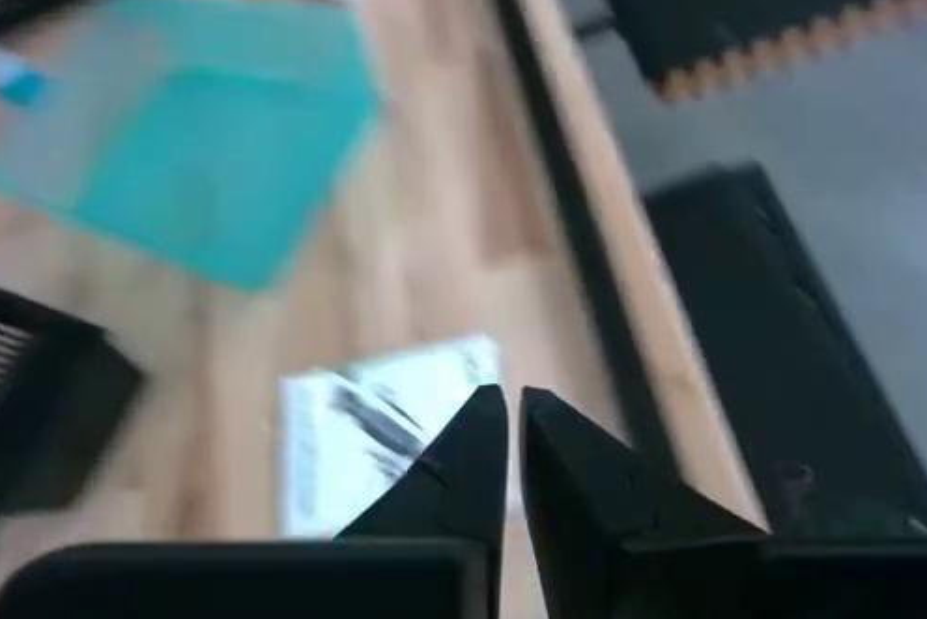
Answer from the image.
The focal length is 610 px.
The remaining forward travel before the fingers are even with the white card at (376, 431) is 0.168 m.
The side of the gripper that the white card at (376, 431) is on is the left.
